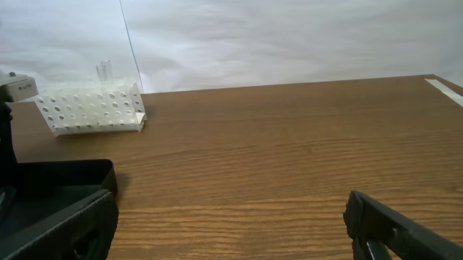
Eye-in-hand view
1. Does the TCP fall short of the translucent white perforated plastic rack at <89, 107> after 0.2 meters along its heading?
Yes.
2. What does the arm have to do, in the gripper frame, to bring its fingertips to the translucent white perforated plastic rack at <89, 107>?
The hand-frame displacement from the fingertips to the translucent white perforated plastic rack at <89, 107> is 0.273 meters left, 0.097 meters down and 0.335 meters forward.
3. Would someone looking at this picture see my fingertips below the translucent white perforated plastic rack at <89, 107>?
Yes.
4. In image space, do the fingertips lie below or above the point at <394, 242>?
In the photo, the fingertips are above the point at <394, 242>.
